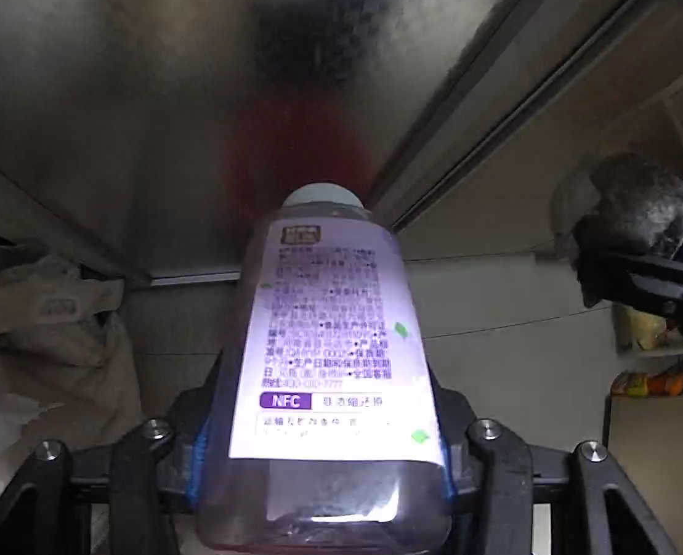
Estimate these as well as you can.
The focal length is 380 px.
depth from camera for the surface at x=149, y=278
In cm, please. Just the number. 55.6
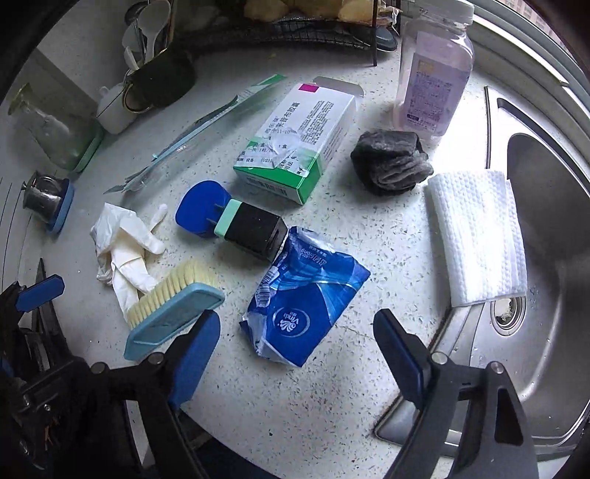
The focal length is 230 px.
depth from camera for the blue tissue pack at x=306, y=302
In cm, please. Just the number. 12.2
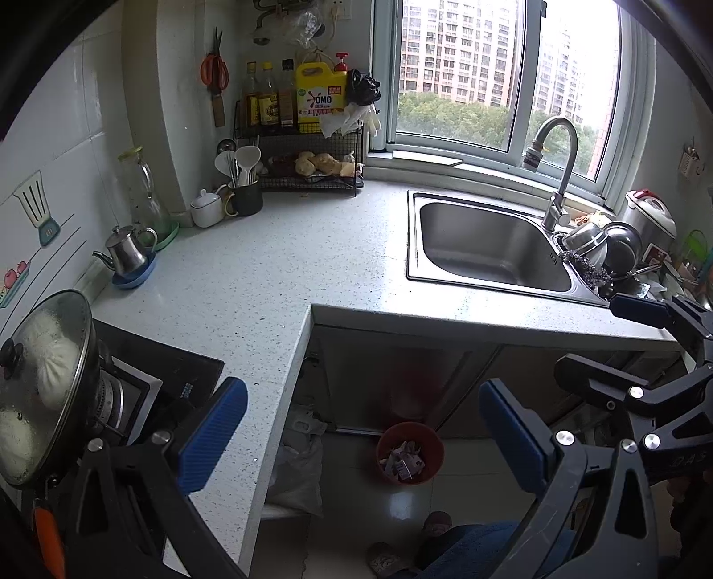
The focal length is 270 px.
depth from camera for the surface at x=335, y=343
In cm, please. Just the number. 49.3
